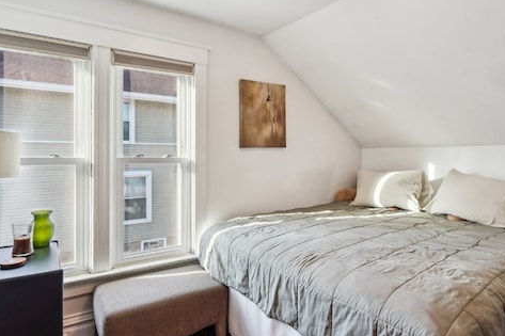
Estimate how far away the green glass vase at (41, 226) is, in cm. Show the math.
Edge pixels: (42, 209), (43, 248)
Physical span: about 21.3 cm
Span in the image = sqrt((43 - 42)^2 + (248 - 209)^2) = 39 px
Focal length: about 320 px
Distance from the camera = focal length * physical span / span in the image = 320 * 21.3 / 39 = 174.8 cm
